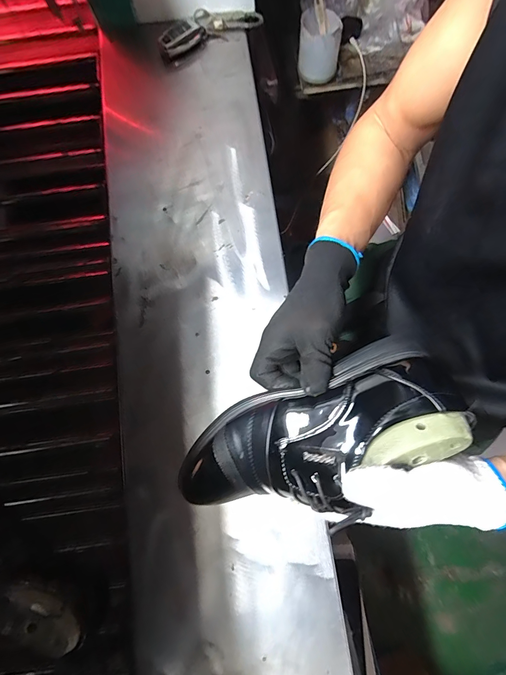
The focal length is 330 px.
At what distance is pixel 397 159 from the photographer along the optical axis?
38.4 centimetres

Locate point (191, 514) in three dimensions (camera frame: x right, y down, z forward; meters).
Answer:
(-0.072, 0.206, 0.366)

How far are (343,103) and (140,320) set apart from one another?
131.1cm

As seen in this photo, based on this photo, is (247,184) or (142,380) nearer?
(142,380)

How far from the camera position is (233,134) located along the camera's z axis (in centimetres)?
52.7

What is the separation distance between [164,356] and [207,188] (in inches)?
9.85

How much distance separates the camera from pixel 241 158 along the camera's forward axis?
514mm

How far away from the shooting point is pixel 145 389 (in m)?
0.42

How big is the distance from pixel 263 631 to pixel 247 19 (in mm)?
864

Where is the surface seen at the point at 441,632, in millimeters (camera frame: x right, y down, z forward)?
(560, 882, 885)

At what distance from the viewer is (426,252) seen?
0.32 metres

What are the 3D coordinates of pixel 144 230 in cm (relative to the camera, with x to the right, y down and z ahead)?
(-15.1, -14.6, 48.1)

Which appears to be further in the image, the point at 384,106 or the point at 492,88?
the point at 384,106

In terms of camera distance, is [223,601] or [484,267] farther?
[223,601]

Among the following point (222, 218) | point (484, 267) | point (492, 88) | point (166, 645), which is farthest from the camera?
point (222, 218)

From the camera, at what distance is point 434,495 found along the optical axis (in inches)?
9.82

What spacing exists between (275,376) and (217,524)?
0.19 m

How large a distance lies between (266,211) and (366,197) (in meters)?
0.16

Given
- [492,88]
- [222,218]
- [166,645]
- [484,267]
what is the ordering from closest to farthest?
[492,88] → [484,267] → [166,645] → [222,218]

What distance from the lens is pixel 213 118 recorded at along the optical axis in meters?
0.53

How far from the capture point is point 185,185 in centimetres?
49.9

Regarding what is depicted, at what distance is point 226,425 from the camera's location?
320 millimetres

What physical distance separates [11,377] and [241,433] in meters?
0.56
